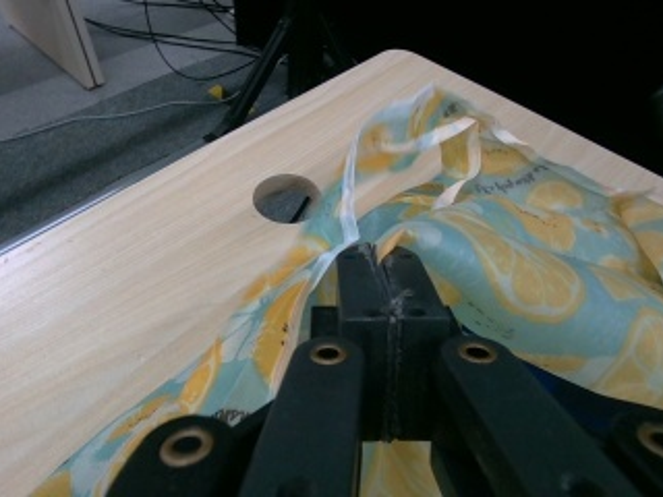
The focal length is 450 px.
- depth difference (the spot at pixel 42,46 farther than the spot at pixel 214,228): 121 cm
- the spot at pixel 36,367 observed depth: 23 cm
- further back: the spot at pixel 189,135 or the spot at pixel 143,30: the spot at pixel 143,30
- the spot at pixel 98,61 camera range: 154 cm
